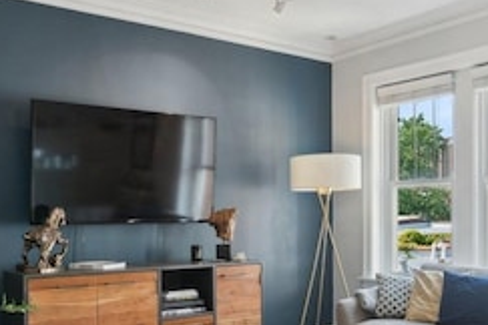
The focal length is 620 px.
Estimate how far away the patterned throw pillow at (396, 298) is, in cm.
430.1
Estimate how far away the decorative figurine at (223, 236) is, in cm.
462.1
